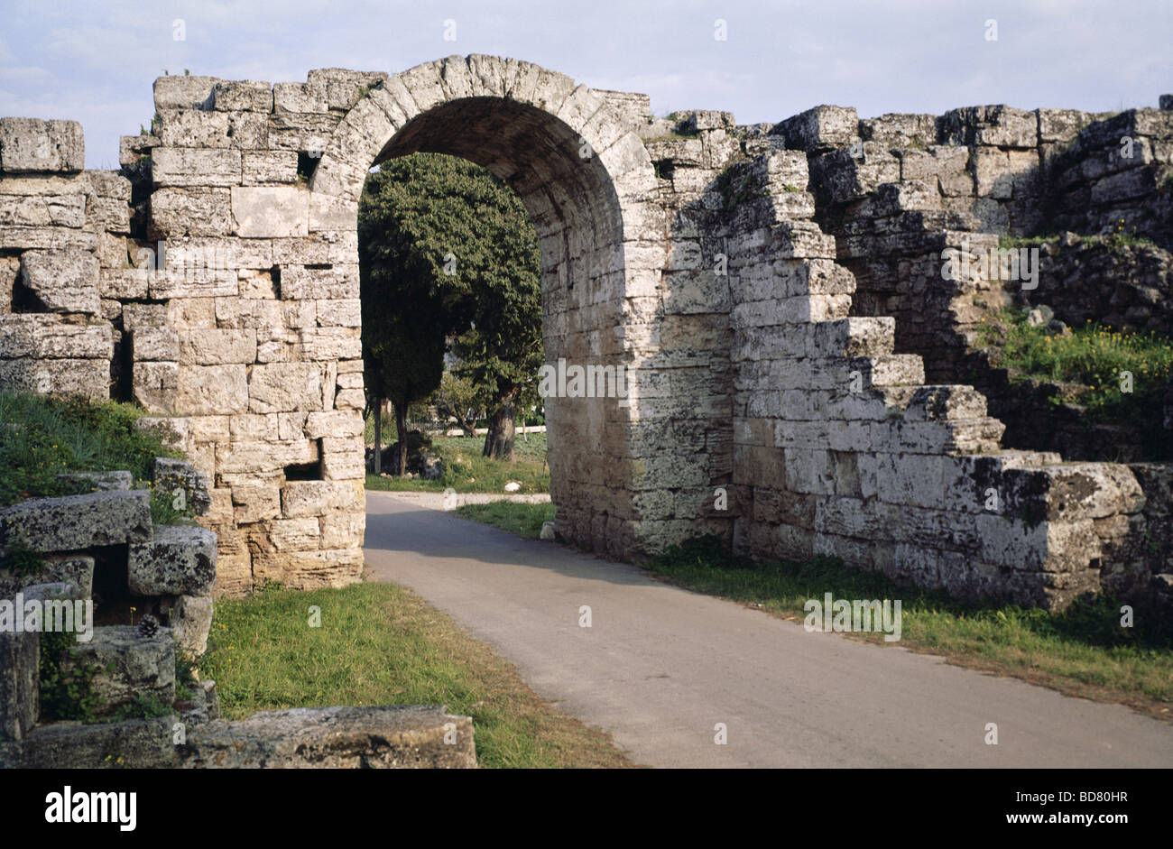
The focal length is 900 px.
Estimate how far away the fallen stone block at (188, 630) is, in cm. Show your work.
Edges: (193, 595), (193, 657)
Actual size ~ 35.7 cm
Apparent size = 657 - 595 = 62 px
Distance from the camera = focal length * actual size / apparent size = 900 * 35.7 / 62 = 518.2 cm
